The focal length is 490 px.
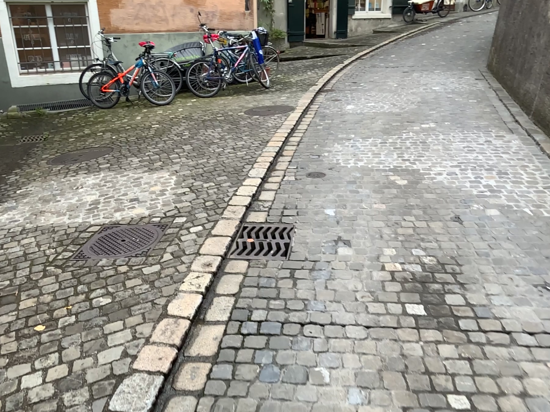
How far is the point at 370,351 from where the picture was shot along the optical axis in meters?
2.16

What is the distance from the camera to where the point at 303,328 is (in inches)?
91.3

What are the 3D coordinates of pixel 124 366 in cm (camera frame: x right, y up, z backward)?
(-63, -68, -205)

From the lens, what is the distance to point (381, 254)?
2.95 metres

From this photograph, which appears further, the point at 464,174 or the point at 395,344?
the point at 464,174

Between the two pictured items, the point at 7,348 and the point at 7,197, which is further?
the point at 7,197

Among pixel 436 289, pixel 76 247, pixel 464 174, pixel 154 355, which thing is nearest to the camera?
pixel 154 355

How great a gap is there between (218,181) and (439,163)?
2007 millimetres

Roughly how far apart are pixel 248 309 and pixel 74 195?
8.14ft

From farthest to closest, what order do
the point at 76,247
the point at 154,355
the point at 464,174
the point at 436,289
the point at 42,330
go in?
the point at 464,174 → the point at 76,247 → the point at 436,289 → the point at 42,330 → the point at 154,355

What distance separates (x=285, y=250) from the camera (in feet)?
10.0

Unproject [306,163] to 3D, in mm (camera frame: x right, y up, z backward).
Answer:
(291, 404, -4577)

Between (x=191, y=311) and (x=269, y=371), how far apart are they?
0.55 metres

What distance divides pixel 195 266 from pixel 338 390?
3.87ft

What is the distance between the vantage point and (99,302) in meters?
2.54

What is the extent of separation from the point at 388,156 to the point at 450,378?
9.79ft

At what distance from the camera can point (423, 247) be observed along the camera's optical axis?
3.01 meters

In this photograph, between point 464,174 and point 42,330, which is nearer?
point 42,330

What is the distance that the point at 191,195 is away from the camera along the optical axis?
392 cm

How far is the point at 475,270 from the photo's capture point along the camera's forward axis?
8.99 feet

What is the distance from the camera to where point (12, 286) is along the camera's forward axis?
2.77 meters

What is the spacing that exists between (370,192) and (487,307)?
161 centimetres

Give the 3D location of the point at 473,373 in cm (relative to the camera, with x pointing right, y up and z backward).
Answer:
(81, -69, -200)
